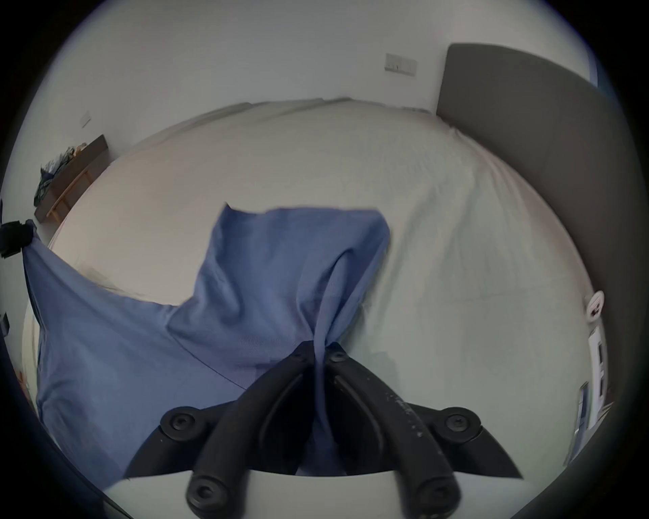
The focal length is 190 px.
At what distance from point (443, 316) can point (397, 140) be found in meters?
0.436

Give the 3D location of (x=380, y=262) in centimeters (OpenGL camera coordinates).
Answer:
(5.5, -0.2, -18.3)

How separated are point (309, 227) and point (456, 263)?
0.570ft

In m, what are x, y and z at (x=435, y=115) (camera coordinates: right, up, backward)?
(0.651, 0.848, -0.785)

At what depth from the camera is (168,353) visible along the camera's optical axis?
0.122m

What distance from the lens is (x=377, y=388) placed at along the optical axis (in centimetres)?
6.3

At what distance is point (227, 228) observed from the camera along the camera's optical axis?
190 mm

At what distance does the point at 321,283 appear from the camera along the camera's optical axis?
0.148 meters

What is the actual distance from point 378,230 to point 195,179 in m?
0.338

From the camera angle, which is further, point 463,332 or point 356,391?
point 463,332

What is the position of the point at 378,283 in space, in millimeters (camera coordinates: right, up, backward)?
(50, -22, -175)

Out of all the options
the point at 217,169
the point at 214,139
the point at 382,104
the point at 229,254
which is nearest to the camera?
the point at 229,254

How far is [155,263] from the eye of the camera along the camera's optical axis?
183 mm

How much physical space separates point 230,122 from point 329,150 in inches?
19.88

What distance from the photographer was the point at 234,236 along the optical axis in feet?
0.607

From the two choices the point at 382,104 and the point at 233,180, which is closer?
the point at 233,180

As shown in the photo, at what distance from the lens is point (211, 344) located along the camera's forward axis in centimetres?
12.8

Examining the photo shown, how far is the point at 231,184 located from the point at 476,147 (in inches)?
32.79

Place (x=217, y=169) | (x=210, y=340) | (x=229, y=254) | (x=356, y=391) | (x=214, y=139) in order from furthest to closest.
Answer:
(x=214, y=139)
(x=217, y=169)
(x=229, y=254)
(x=210, y=340)
(x=356, y=391)

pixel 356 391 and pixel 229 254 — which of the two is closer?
pixel 356 391

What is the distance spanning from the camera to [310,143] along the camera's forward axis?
1.184 feet

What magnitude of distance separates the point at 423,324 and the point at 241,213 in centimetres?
22.3

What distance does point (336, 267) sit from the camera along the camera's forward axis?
0.505 ft
